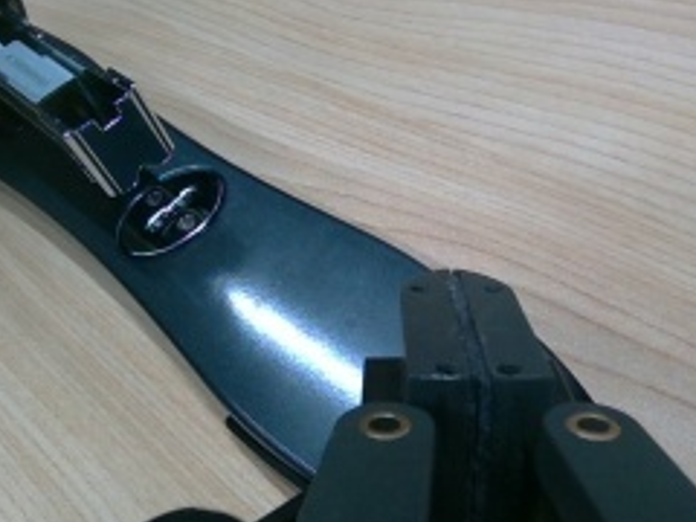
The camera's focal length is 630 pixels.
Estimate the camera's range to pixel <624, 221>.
I'd say 13.8 centimeters.
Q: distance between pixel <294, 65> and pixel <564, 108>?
Roughly 8.8 centimeters.
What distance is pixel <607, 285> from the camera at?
Somewhere near 13.0 centimeters.
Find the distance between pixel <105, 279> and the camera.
I'd say 16.9 centimeters.
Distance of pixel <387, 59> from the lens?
19.6 centimeters from the camera.
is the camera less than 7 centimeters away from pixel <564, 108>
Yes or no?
No.
